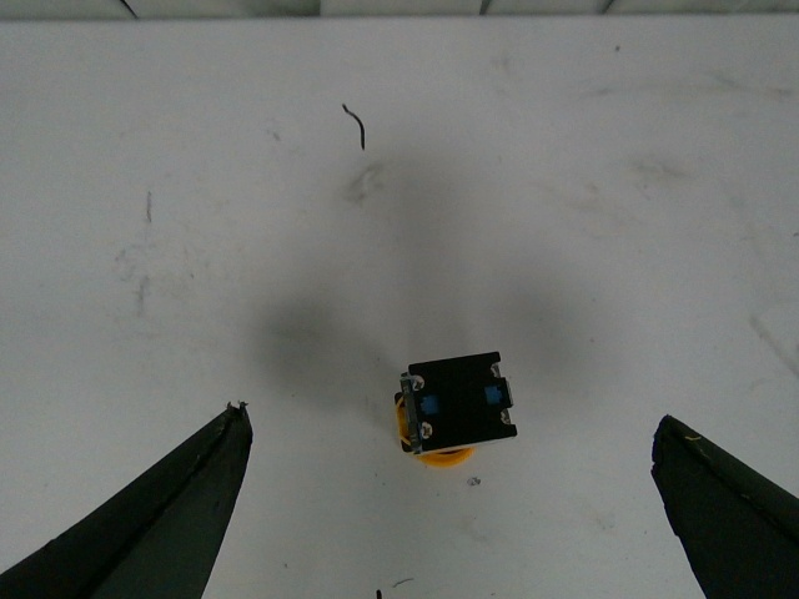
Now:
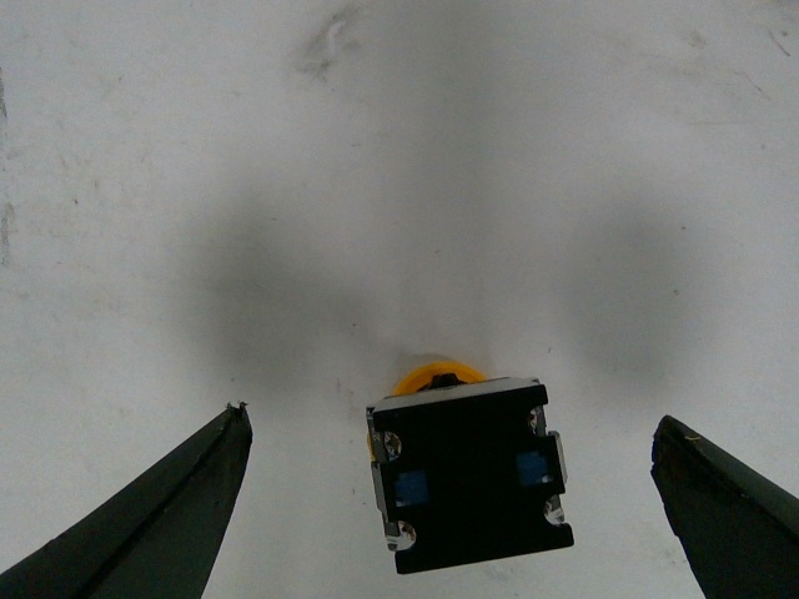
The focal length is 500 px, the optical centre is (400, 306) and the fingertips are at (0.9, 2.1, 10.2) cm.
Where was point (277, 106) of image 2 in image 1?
[330, 220]
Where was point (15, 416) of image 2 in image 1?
[136, 419]
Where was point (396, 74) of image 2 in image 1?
[406, 203]
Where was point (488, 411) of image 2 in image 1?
[469, 364]
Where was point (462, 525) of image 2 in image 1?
[457, 424]
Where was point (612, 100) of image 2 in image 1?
[543, 223]
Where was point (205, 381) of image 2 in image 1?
[272, 395]
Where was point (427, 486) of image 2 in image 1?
[438, 404]
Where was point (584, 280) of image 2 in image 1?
[530, 331]
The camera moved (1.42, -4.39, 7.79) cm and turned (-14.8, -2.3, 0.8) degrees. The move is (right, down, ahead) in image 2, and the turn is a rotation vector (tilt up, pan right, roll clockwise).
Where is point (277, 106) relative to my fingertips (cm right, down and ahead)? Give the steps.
In image 1: (330, 220)
Lens distortion: small
Corrected for the turn = (330, 220) rotated by (14.8, 2.3, -0.8) degrees = (343, 79)
Disparity in x = 343 - 277 = 66 px
Pixels from centre = 343 - 400 = -57 px
Depth = (focal length * move right - pixels from centre * move ahead) / disparity = (500 * 1.42 - (-57) * 7.79) / 66 = (710 - (-444.03)) / 66 = 1154.03 / 66 = 17.5 cm
Right of the camera = (x - centre x) * depth / focal length = (277 - 400) * 17.5 / 500 = -4.3 cm
Down from the camera = (y - centre y) * depth / focal length = (106 - 306) * 17.5 / 500 = -7.0 cm
From the fingertips = (right, down, depth) - fingertips = (-4.3, -7.0, 17.5) - (0.9, 2.1, 10.2) = (-5.2, -9.1, 7.3) cm
Between the fingers? no
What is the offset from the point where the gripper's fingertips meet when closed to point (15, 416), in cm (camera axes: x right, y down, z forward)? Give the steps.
In image 1: (136, 419)
Lens distortion: small
Corrected for the turn = (136, 419) rotated by (14.8, 2.3, -0.8) degrees = (168, 290)
Disparity in x = 168 - 15 = 153 px
Pixels from centre = 168 - 400 = -232 px
Depth = (focal length * move right - pixels from centre * move ahead) / disparity = (500 * 1.42 - (-232) * 7.79) / 153 = (710 - (-1807.28)) / 153 = 2517.28 / 153 = 16.5 cm
Right of the camera ~ -12.9 cm
Down from the camera ~ 3.7 cm
From the fingertips = (right, down, depth) - fingertips = (-12.9, 3.7, 16.5) - (0.9, 2.1, 10.2) = (-13.8, 1.6, 6.3) cm
Between the fingers? no
